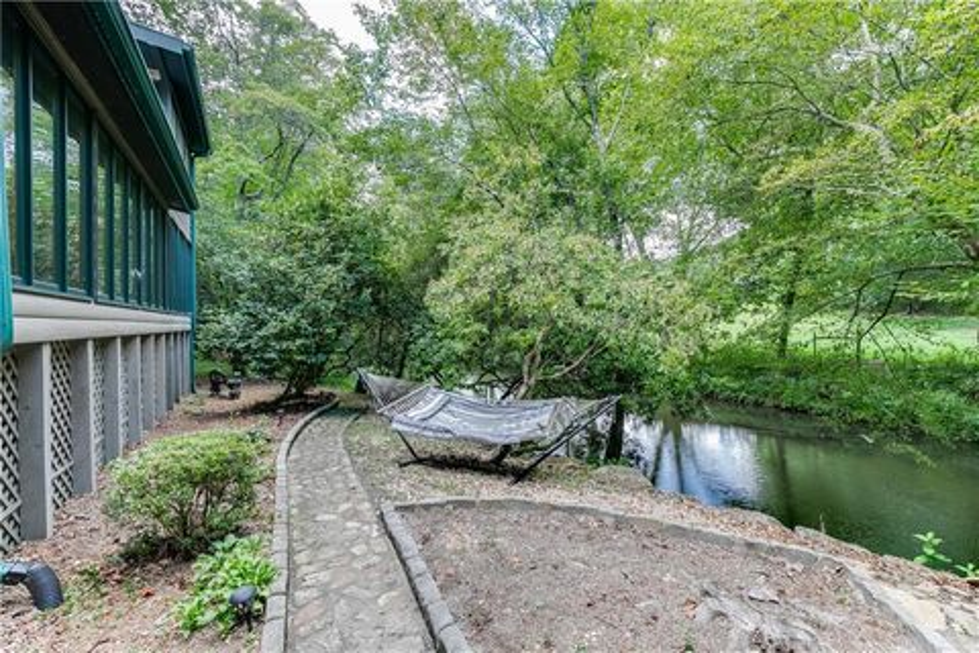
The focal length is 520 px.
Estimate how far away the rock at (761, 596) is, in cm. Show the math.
Edge pixels: (746, 593), (780, 598)
Actual size ≈ 22.5 cm
Size in pixels = sqrt((780 - 746)^2 + (598 - 593)^2) = 34 px
Depth = focal length * actual size / size in pixels = 520 * 22.5 / 34 = 344.1 cm
